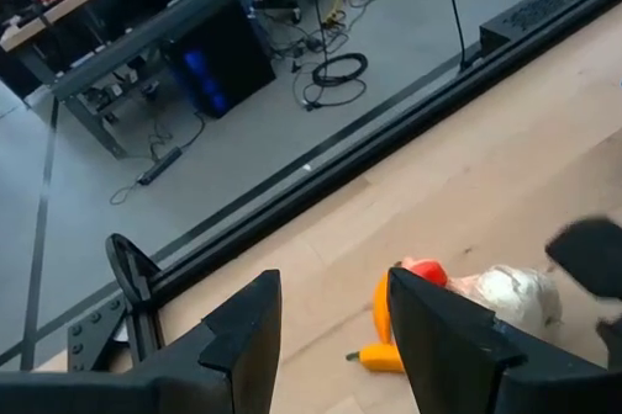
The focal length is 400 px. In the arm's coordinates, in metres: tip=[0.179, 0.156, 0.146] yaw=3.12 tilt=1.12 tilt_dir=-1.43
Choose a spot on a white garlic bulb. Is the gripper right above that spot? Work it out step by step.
White garlic bulb: at (509, 293)
Spot straight below the gripper: below the image
Gap right in the image ≈ 0.067 m
Gap up in the image ≈ 0.053 m
Image right, in the arm's axes = (cos(yaw), sin(yaw)) = (cos(3.12), sin(3.12)) = (-1.000, 0.022)
Image up, in the arm's axes = (-sin(yaw), cos(yaw)) = (-0.022, -1.000)
Move = gap right · image right + gap up · image up = 0.067 · (-1.000, 0.022) + 0.053 · (-0.022, -1.000) = (-0.068, -0.052) m
Goal = tip + move = (0.179, 0.156) + (-0.068, -0.052) = (0.111, 0.104) m
Length of the move = √((-0.068)² + (-0.052)²) = 0.086 m
Lined up (within 0.02 m)? 0.086 ≥ 0.02, so no
